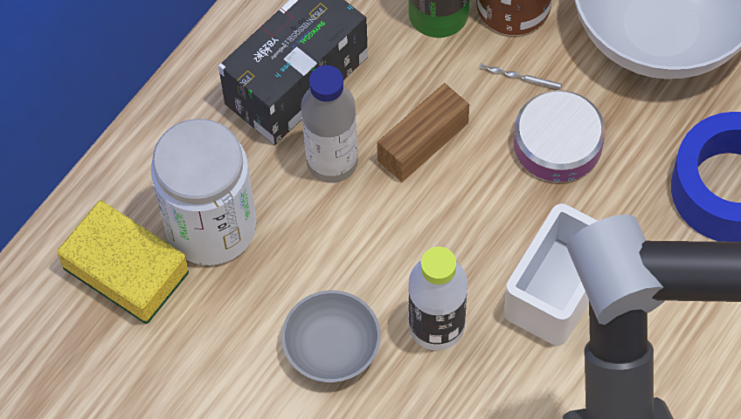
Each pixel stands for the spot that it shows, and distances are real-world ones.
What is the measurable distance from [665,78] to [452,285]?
12.80 inches

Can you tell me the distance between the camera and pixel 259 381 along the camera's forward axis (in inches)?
73.25

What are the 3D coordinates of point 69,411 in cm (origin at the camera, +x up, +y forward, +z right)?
(-18.3, 185.1, -27.2)

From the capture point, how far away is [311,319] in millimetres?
1878

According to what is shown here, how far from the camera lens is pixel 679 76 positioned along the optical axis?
192.8 centimetres

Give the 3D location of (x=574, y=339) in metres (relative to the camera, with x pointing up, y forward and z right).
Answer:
(-0.119, 1.873, 0.186)

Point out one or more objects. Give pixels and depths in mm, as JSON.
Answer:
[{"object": "bottle", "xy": [437, 299], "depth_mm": 1777}]

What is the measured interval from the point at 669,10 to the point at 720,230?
0.251 meters

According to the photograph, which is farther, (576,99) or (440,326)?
(576,99)

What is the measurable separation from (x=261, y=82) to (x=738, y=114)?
0.446 m

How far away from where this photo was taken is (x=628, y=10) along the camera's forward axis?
201.9 centimetres

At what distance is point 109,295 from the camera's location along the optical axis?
1883mm

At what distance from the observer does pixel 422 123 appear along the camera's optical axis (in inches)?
75.90

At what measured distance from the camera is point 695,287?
1.524 metres

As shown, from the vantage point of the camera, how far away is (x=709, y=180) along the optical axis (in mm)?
1941

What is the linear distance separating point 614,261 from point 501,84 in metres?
0.493
